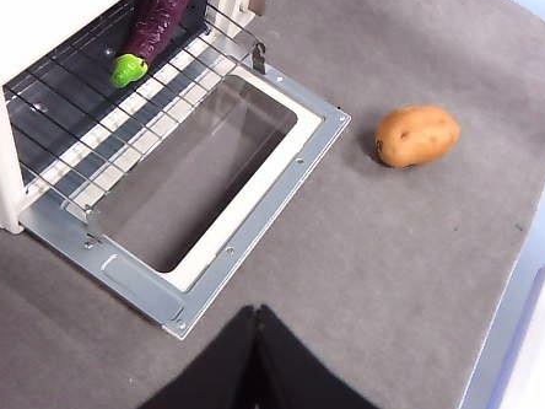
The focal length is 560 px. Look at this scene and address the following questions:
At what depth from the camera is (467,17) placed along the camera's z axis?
781mm

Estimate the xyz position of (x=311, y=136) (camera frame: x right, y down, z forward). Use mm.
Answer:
(38, -66, 549)

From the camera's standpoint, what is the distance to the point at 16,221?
433 millimetres

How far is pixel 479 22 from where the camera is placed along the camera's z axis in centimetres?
78.3

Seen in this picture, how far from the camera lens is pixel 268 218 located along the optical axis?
1.597ft

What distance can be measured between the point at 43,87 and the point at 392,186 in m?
0.368

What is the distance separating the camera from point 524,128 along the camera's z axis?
704 millimetres

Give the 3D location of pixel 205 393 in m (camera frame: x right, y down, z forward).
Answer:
(-0.011, 0.030, 0.088)

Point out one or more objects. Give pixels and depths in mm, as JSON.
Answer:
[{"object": "brown potato", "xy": [416, 136], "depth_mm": 580}, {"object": "eggplant", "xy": [157, 16], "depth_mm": 515}]

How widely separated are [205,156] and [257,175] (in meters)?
0.073

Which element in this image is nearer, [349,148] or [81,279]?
[81,279]

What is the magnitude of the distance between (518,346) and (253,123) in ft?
1.137

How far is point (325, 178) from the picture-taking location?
0.586 metres

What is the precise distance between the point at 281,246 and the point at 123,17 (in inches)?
11.92

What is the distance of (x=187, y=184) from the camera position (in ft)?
1.763

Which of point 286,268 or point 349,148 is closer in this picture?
point 286,268

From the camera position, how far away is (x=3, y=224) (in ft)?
1.431

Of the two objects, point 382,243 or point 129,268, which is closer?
point 129,268
